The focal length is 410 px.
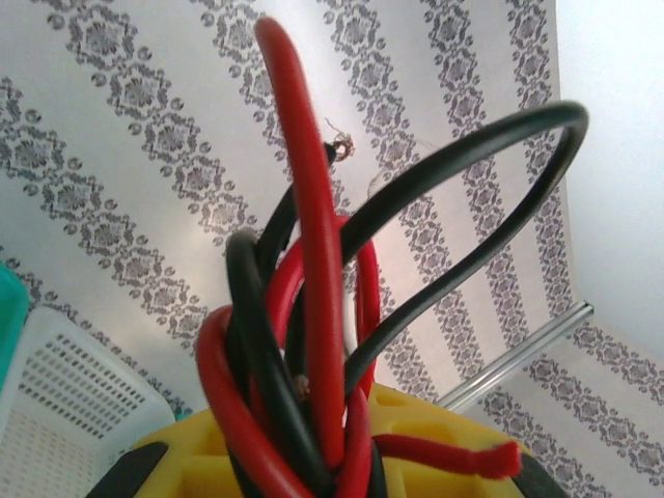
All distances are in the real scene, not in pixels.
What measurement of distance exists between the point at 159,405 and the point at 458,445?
2.061 feet

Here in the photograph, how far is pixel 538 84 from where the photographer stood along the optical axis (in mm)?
668

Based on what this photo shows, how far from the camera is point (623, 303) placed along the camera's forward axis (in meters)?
0.876

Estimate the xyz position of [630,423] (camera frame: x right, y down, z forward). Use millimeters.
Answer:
(602, 338, 796)

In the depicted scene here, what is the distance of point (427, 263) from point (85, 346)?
0.560m

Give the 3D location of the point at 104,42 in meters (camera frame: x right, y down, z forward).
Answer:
(-0.230, -0.219, 0.421)

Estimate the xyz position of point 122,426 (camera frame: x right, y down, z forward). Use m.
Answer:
(-0.289, 0.250, 0.579)

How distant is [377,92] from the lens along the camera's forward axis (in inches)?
22.31

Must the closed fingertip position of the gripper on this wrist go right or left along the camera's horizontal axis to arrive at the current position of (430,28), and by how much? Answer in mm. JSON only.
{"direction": "right", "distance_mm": 142}

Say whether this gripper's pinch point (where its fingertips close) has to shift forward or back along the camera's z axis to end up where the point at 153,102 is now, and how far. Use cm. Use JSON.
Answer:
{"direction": "forward", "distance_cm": 37.1}

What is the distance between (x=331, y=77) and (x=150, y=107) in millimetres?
228

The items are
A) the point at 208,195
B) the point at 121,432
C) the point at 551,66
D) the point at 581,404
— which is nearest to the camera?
the point at 208,195

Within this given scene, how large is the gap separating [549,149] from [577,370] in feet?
1.668

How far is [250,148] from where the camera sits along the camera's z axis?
53.4 cm

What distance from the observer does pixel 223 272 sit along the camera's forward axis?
600 millimetres

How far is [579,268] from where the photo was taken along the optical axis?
933 millimetres

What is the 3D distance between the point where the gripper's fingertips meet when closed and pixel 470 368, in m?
0.956

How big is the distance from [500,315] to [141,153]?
79.2 centimetres

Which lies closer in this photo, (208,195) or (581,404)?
(208,195)

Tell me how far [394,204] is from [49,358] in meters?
0.573

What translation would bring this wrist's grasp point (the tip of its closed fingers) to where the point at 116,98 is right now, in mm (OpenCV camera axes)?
(-232, -205, 354)

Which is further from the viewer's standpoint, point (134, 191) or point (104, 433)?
point (104, 433)

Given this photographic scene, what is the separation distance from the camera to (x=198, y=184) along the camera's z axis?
0.528m

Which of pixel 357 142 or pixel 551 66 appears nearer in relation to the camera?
pixel 357 142

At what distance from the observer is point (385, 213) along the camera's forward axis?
64 mm

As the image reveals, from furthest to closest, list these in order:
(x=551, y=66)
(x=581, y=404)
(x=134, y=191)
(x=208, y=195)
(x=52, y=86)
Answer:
(x=581, y=404)
(x=551, y=66)
(x=208, y=195)
(x=134, y=191)
(x=52, y=86)

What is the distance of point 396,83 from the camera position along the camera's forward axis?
0.571 metres
